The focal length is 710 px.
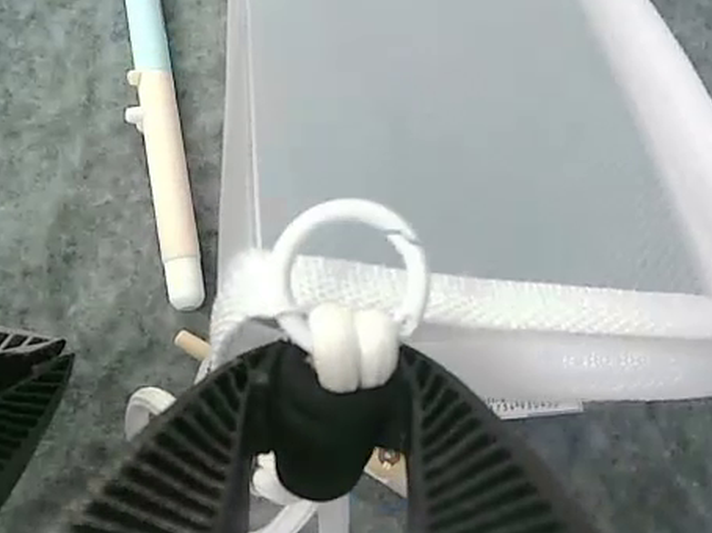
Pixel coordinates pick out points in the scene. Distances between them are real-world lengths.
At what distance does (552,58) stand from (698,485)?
17.3 cm

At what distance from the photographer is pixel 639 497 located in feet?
0.809

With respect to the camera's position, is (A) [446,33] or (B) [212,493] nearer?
(B) [212,493]

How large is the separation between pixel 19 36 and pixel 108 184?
0.236 ft

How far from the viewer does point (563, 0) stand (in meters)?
0.303

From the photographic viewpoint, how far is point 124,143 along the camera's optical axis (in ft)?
0.897

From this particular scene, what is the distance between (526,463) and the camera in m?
0.099

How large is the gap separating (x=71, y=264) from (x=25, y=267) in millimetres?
16

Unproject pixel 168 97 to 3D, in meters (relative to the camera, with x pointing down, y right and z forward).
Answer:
(-0.065, -0.072, 0.275)

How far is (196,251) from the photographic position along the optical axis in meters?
0.261

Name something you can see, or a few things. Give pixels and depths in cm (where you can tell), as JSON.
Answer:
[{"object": "translucent white pouch", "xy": [488, 107]}, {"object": "pen", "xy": [157, 107], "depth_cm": 27.2}]

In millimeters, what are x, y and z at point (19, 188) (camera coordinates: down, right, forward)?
(-29, -125, 267)

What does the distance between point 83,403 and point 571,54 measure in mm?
233

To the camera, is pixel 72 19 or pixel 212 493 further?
pixel 72 19

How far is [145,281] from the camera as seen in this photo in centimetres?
26.2

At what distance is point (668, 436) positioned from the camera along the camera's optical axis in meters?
0.252

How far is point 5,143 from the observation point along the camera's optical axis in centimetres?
27.0

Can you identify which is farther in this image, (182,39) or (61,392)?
(182,39)
